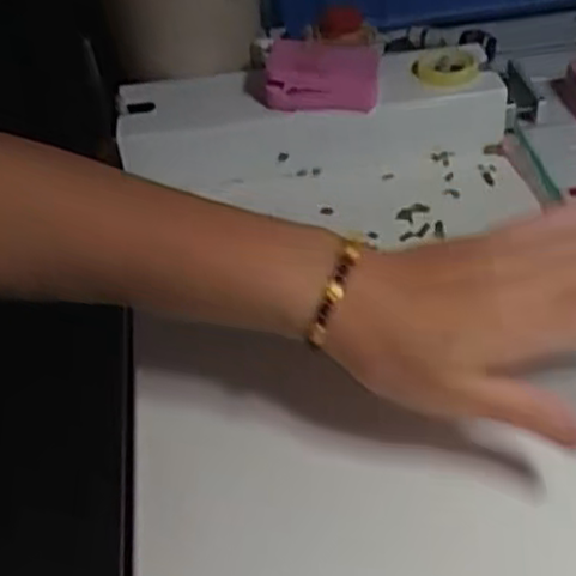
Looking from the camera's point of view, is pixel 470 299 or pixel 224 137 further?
pixel 224 137

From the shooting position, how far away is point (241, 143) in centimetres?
60.3

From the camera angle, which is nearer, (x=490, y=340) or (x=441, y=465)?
(x=490, y=340)

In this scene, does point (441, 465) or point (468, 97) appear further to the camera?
point (468, 97)

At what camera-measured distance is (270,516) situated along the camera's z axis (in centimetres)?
45.1

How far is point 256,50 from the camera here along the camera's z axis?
64.8 centimetres

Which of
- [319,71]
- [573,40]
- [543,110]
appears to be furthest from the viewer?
[573,40]

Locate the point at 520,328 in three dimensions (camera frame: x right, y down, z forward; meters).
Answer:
(0.099, 0.017, 0.378)

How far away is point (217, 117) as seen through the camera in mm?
607

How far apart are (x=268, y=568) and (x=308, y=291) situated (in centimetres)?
15.9

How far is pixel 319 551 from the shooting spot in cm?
44.8

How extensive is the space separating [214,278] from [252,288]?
0.70 inches

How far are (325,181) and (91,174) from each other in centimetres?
22.8

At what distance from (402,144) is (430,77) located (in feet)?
0.176

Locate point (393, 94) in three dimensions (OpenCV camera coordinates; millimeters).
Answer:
(70, -129, 595)

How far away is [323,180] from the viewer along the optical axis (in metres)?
0.615

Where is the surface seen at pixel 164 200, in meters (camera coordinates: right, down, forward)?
(-0.055, -0.039, 0.412)

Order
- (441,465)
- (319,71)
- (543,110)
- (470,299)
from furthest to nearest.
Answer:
(543,110) → (319,71) → (441,465) → (470,299)

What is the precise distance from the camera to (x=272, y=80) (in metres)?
0.588

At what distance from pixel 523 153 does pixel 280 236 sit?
0.275 m

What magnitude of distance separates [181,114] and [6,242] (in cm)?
23.4

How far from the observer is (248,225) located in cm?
40.4

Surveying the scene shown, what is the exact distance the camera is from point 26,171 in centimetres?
40.8
